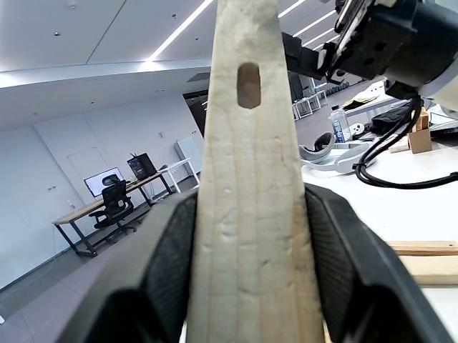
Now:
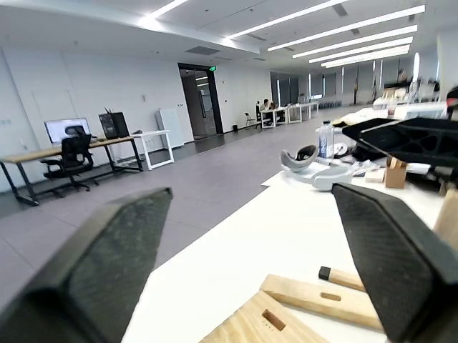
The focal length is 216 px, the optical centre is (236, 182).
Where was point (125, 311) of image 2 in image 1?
on the gripper
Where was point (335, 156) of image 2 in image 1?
[353, 137]
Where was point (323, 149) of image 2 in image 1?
[340, 134]
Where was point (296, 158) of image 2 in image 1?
[314, 150]
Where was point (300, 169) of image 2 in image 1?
[321, 159]
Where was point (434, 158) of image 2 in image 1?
moved
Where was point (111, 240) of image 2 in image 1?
on the gripper
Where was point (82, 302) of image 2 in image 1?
on the gripper
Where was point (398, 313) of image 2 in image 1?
on the gripper
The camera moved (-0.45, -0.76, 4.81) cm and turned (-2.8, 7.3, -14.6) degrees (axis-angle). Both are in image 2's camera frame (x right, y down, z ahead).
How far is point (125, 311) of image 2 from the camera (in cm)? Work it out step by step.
In image 1: it moves with the camera, so can't triangulate
Depth ≈ 6.0 cm
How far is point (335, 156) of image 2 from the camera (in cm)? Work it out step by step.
In image 1: (353, 137)
Lens distortion: small
With the camera's turn undone = (353, 137) rotated by (2.8, -7.3, 14.6) degrees = (329, 155)
Parallax in x = 329 - 335 = -6 px, too small to triangulate
Depth ≈ 98.6 cm
